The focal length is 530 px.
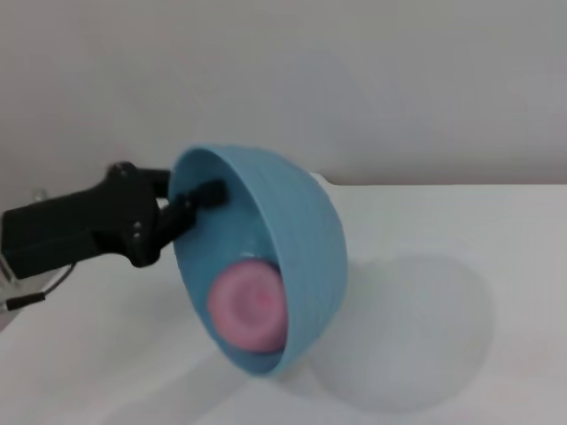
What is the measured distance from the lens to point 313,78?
554 mm

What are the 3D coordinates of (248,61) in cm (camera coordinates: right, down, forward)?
(-4.5, -16.7, 58.9)

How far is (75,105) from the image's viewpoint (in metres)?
0.825

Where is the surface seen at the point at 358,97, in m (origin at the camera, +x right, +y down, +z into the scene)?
(0.070, -0.118, 0.544)

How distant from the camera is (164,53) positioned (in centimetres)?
65.5

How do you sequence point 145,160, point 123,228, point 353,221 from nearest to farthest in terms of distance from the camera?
point 123,228 → point 353,221 → point 145,160

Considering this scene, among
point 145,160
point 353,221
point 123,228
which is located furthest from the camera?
point 145,160

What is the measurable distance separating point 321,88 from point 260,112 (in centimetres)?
10.8

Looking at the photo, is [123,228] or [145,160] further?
[145,160]

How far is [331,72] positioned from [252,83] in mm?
114

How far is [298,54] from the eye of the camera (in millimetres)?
540

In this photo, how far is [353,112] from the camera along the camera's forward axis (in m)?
0.565

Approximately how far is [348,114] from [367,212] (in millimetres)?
106

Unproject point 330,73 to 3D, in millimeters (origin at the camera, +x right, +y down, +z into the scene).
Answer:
(41, -140, 536)

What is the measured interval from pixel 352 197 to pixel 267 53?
18.2 cm

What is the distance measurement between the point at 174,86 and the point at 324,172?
8.79 inches

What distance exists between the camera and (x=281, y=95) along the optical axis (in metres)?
0.600

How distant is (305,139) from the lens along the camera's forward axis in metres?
0.637

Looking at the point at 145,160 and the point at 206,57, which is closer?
the point at 206,57

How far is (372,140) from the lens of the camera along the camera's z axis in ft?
1.910

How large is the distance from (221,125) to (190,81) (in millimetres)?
68

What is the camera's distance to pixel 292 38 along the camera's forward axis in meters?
0.528
